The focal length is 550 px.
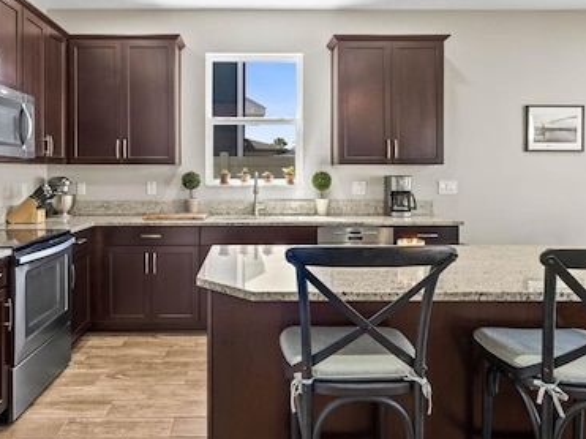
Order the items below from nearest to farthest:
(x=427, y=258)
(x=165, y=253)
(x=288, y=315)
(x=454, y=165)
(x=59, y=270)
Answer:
(x=427, y=258)
(x=288, y=315)
(x=59, y=270)
(x=165, y=253)
(x=454, y=165)

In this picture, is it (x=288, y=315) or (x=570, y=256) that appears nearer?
(x=570, y=256)

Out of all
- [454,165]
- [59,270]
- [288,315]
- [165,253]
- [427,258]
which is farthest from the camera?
[454,165]

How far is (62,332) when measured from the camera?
11.5ft

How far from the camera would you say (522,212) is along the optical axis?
5.30 metres

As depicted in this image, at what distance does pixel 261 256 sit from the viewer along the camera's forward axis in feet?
8.44

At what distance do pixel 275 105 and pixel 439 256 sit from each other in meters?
3.62

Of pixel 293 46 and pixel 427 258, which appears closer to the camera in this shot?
pixel 427 258

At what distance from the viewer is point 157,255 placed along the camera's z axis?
14.3 feet

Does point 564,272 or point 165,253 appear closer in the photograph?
point 564,272

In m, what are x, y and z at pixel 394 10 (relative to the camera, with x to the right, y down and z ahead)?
(0.92, -1.93, 5.01)

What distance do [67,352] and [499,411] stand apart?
106 inches

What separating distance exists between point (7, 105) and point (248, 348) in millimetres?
2173

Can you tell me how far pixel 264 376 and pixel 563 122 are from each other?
434 centimetres

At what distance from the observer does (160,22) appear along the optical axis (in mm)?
4830

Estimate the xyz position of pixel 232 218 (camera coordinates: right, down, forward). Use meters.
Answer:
(-0.52, -0.01, 4.64)

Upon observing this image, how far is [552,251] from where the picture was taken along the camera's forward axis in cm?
170

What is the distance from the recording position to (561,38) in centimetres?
518

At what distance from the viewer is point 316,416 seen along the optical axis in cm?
212

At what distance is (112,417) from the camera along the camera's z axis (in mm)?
2935

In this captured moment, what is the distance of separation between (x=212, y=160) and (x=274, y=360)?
3.20m

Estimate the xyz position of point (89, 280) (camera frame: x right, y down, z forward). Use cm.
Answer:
(-161, 48, 422)

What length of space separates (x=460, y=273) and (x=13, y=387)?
2.28 metres
